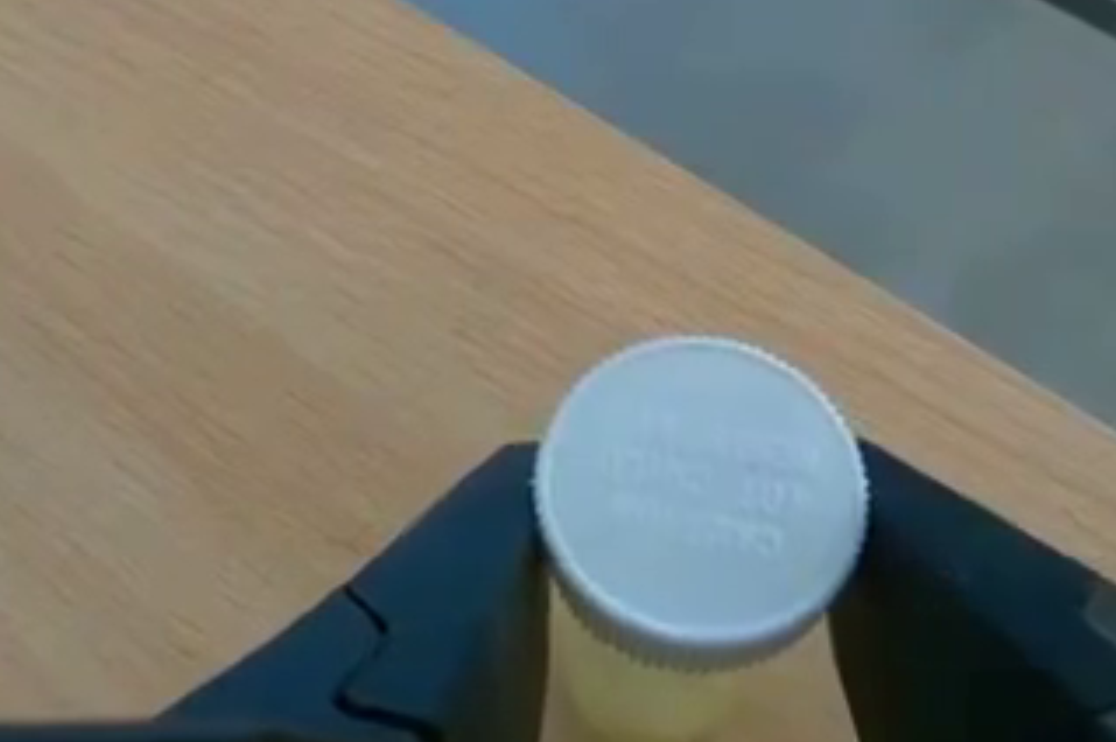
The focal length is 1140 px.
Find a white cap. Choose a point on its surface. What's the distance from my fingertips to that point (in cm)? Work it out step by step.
Where the fingertips would meet: at (704, 490), depth ≈ 10.9 cm
White cap: at (697, 488), depth ≈ 8.8 cm
Ahead = object depth - fingertip depth = 8.8 - 10.9 = -2.1 cm
Right of the fingertips ≈ -0.2 cm
Down from the fingertips ≈ -0.4 cm
Total distance = sqrt(ahead^2 + right^2 + down^2) = sqrt((-2.1)^2 + (-0.2)^2 + (-0.4)^2) = 2.1 cm
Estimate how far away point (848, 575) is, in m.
0.09
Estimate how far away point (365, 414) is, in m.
0.15
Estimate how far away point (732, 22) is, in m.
1.41
